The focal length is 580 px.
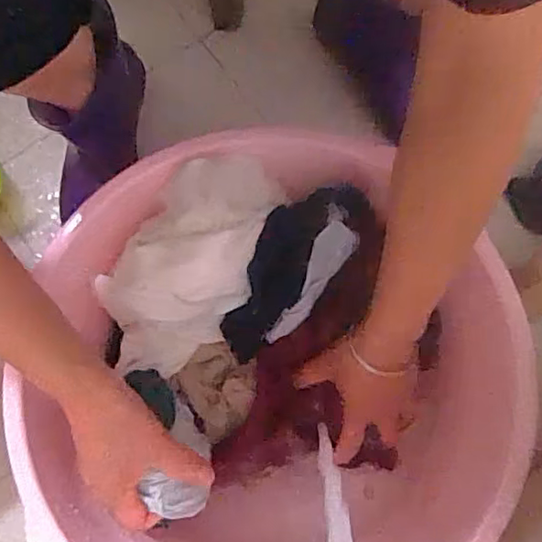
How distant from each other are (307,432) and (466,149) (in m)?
0.290

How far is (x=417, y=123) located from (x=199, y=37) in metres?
0.422

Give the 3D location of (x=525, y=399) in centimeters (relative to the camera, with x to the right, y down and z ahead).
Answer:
(18.5, 9.4, 42.0)

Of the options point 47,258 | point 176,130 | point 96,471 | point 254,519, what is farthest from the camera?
point 176,130

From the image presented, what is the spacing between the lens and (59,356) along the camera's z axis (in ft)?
1.221

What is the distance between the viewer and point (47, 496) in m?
0.417

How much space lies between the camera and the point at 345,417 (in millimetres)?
511

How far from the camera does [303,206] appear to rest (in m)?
0.489

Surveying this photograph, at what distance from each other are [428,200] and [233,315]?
215 mm

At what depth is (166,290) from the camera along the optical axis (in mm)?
449

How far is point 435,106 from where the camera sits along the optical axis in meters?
0.342

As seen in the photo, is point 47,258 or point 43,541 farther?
point 47,258

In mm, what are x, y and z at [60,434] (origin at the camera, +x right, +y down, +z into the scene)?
(-163, 127, 448)

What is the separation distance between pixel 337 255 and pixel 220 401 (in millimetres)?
172

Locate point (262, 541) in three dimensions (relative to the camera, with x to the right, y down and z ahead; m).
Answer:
(-0.008, 0.251, 0.533)

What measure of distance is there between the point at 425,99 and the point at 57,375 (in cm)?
28.6

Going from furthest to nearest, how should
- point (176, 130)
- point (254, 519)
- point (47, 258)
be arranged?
point (176, 130) > point (254, 519) > point (47, 258)

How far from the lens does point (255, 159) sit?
0.483 m

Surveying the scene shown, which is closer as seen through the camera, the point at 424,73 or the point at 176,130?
the point at 424,73

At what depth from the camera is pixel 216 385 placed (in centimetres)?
53.2

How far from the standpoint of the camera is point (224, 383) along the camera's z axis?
1.745ft

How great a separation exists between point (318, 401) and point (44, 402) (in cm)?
22.9
